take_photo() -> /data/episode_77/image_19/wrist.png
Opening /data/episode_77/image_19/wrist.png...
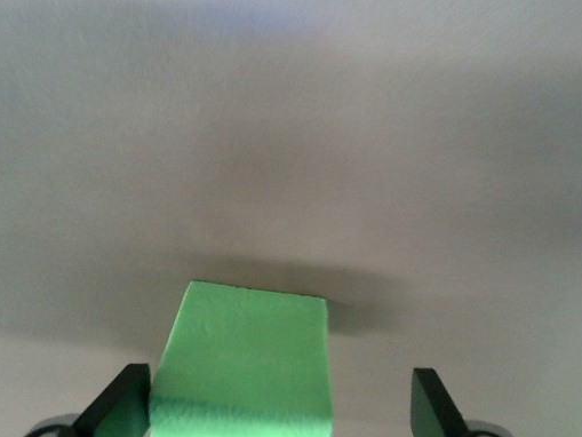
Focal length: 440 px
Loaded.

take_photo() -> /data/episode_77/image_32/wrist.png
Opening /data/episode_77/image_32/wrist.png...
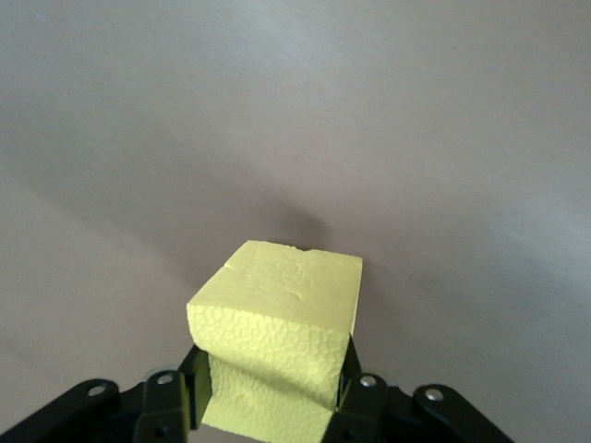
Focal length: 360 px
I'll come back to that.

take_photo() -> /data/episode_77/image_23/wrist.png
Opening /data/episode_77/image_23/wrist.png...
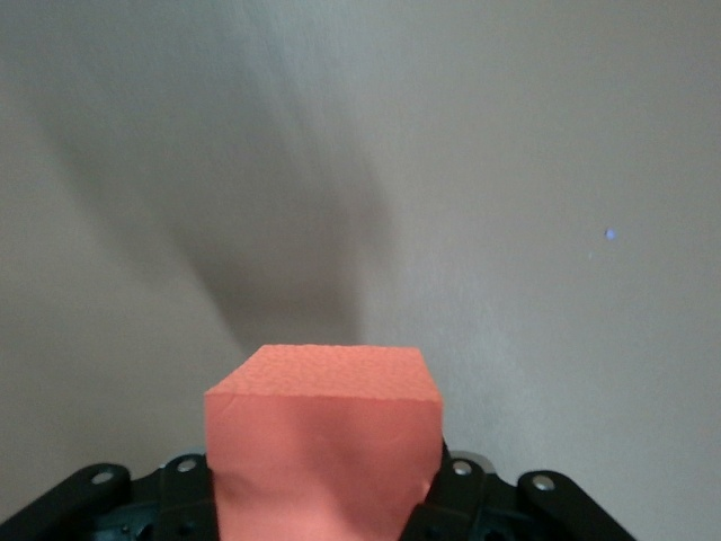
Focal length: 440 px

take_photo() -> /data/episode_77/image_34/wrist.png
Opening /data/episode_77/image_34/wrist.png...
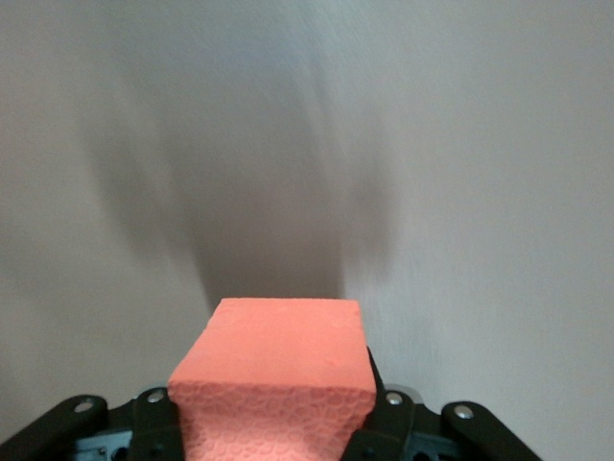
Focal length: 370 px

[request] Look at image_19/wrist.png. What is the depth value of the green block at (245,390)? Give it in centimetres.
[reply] It's about 13.9cm away.
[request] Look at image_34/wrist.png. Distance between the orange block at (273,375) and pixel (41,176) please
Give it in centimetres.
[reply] roughly 16.2cm
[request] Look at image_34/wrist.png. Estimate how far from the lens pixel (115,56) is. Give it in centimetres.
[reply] 17.2cm from the camera.
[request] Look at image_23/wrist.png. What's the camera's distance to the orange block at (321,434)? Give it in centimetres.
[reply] 10.5cm from the camera.
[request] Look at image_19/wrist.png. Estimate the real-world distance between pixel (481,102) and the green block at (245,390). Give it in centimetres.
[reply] Best guess: 12.2cm.
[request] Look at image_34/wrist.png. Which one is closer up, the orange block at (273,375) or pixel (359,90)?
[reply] The orange block at (273,375) is closest.
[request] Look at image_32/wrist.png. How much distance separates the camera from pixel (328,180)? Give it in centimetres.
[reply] Close to 20.2cm.
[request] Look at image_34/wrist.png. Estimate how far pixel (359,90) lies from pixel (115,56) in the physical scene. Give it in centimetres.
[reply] Looks like 11.5cm.
